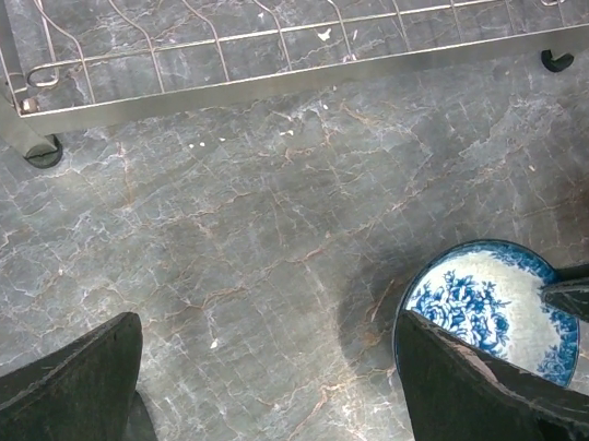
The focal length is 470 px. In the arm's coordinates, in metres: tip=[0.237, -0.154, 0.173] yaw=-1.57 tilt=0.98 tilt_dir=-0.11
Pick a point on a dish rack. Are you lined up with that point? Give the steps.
Dish rack: at (128, 59)
Spot straight below the gripper: (229, 314)
Error right in the image ~ -0.068 m
Error up in the image ~ 0.166 m
Image right, in the arm's axes = (cos(yaw), sin(yaw)) = (cos(-1.57), sin(-1.57)) = (0.001, -1.000)
Image up, in the arm's axes = (-sin(yaw), cos(yaw)) = (1.000, 0.001)
Move = error right * image right + error up * image up = -0.068 * (0.001, -1.000) + 0.166 * (1.000, 0.001) = (0.166, 0.068) m
Goal = tip + move = (0.237, -0.154) + (0.166, 0.068) = (0.403, -0.086) m
Distance to move = sqrt(0.166**2 + 0.068**2) = 0.179 m
Lined up (within 0.02 m)? 0.179 >= 0.02, so no
